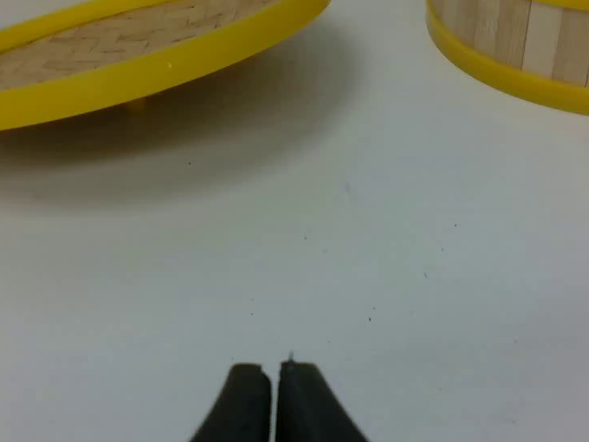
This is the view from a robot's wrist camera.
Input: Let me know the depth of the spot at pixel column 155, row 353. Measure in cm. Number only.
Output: 30.3
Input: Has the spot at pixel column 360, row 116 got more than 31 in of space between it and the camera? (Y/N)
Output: N
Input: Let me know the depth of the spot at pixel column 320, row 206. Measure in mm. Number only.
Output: 368
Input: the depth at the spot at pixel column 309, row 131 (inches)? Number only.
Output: 16.5
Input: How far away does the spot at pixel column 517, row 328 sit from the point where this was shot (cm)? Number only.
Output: 30.2
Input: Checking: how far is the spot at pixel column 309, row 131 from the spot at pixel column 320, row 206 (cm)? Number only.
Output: 6.7
